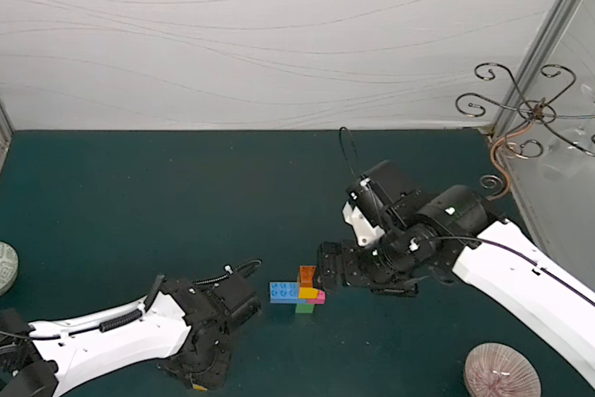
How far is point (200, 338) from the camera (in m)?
0.61
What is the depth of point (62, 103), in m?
1.20
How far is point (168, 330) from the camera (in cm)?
57.9
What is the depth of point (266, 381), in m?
0.86
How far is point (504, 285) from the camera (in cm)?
49.0
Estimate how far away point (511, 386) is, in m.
0.84
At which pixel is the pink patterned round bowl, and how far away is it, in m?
(499, 378), 0.850 m
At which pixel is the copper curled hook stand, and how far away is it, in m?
(547, 107), 0.829 m
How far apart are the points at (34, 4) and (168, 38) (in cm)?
26.7
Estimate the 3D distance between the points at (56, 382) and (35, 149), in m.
0.86
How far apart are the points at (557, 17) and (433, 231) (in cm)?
75.1
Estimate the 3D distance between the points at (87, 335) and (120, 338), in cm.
3.6
